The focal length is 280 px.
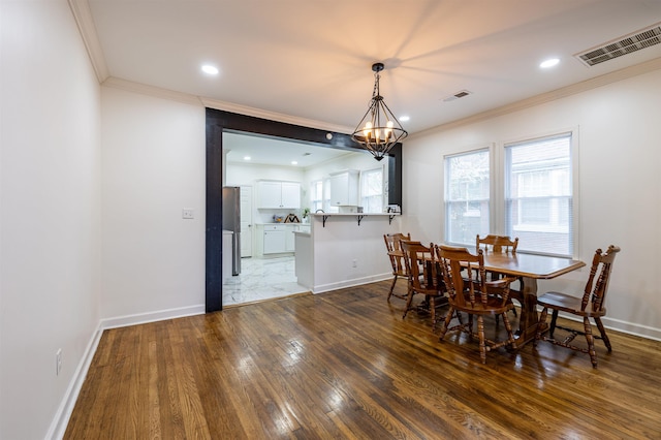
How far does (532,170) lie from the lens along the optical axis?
379 centimetres

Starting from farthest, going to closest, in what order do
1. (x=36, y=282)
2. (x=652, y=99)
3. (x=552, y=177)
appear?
(x=552, y=177)
(x=652, y=99)
(x=36, y=282)

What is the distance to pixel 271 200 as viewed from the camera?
8531mm

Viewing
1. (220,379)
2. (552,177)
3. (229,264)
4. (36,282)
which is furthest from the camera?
(229,264)

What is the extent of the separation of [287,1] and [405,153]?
13.0 feet

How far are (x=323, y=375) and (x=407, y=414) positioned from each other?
69 centimetres

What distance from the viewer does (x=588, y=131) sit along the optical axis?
328 cm

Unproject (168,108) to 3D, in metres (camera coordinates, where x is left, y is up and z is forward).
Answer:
(1.98, 1.36, 3.46)

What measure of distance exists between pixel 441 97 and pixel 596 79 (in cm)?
162

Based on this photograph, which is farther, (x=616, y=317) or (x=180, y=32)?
(x=616, y=317)

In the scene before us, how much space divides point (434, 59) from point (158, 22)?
2.46m

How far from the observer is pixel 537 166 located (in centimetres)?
374

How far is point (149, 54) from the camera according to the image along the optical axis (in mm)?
2695

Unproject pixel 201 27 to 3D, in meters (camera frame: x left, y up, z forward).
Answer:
(1.06, 1.58, 2.32)

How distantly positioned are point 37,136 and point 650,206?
498cm

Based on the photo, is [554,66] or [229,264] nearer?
[554,66]

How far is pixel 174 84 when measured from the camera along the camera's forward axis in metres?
3.28

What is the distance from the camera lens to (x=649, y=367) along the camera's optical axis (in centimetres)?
231

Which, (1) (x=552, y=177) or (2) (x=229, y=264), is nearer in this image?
(1) (x=552, y=177)

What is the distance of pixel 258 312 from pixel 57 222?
7.75ft

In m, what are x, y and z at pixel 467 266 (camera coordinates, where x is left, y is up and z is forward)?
(-1.21, -0.42, 2.50)

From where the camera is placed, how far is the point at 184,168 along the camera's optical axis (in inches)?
140

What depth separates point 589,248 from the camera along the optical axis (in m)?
3.27
